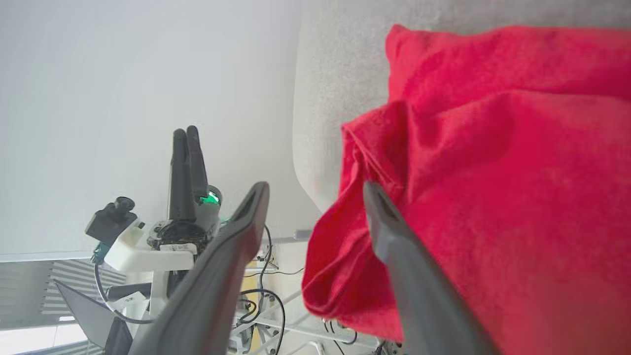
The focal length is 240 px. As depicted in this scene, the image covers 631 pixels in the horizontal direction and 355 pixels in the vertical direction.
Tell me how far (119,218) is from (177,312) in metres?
0.245

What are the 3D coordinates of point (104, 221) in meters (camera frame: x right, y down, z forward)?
(-0.206, 0.047, 0.229)

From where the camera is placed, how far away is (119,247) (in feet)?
0.690

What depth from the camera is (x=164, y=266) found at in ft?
0.681

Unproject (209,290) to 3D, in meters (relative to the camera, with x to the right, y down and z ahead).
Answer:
(-0.027, 0.030, 0.061)

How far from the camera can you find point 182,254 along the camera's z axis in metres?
0.213

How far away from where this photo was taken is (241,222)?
8.2 cm

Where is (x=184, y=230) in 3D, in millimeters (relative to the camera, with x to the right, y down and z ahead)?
(-123, 53, 227)

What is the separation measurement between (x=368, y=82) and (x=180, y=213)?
21.0 cm

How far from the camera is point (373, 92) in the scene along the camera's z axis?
0.208m

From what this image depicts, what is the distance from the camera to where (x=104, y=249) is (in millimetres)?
227

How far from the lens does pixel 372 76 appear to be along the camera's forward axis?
207 mm

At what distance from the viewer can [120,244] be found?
0.694 feet

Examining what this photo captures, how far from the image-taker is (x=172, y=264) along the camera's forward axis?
0.209 metres
